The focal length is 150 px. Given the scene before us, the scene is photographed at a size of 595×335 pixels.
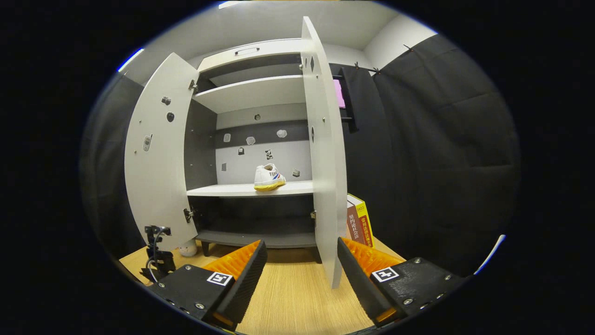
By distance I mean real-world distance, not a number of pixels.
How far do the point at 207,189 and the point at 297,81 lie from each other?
24.07 inches

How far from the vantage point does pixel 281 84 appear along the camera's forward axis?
509mm

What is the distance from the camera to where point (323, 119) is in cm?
21.2

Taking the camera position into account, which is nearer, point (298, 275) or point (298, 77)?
point (298, 275)

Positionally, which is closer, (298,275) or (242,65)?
(298,275)

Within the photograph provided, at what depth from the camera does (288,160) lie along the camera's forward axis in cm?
72.1

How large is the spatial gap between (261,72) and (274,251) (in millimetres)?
961

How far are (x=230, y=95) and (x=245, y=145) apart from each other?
0.300m

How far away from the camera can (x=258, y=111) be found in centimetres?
71.1

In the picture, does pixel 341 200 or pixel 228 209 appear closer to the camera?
pixel 341 200

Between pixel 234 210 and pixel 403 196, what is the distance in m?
1.019

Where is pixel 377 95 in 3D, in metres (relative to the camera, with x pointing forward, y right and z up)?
(0.904, 0.620, 0.672)

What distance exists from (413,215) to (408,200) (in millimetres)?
119

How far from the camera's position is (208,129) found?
2.036 feet

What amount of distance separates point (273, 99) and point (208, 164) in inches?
18.82

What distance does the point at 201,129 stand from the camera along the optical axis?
1.849 feet

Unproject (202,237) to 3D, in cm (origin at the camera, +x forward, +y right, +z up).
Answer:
(43.1, -36.7, -28.7)

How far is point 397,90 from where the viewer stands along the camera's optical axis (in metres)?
0.745

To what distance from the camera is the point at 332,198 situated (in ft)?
0.634

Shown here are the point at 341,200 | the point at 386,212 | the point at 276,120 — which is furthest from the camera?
the point at 386,212

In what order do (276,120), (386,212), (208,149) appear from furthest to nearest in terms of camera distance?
(386,212) > (276,120) > (208,149)

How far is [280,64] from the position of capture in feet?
1.735

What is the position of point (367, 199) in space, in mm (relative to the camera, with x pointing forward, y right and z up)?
(869, 446, -210)
